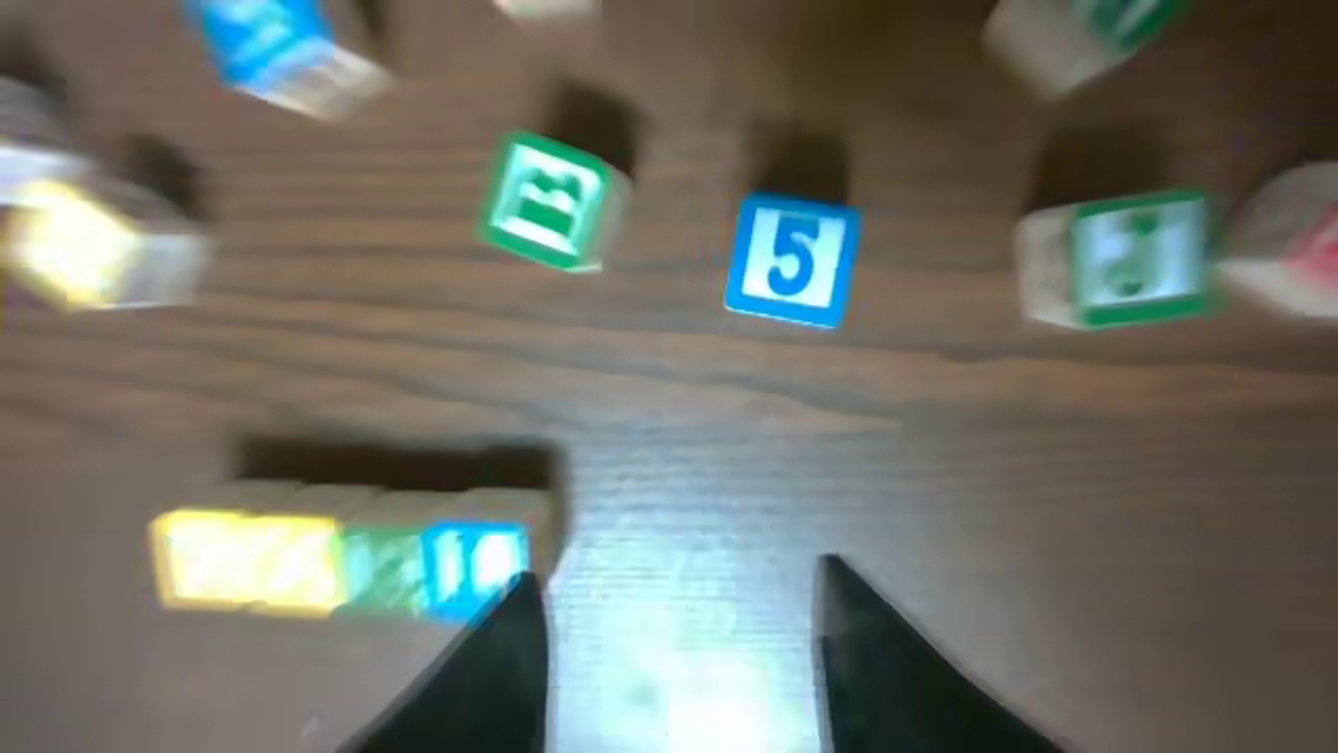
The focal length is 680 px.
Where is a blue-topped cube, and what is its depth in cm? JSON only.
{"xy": [797, 241], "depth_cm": 17.2}
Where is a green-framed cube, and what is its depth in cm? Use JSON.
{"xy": [559, 189], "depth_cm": 17.8}
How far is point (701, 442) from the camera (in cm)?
21.6
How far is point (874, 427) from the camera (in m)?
0.21
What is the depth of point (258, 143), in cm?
22.0
